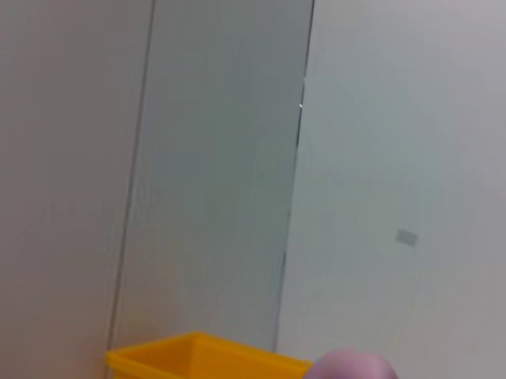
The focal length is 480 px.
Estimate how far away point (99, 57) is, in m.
0.45
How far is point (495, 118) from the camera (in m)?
0.72
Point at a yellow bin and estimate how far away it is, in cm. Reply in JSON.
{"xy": [195, 355], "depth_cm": 55.5}
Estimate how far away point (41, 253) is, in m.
0.41
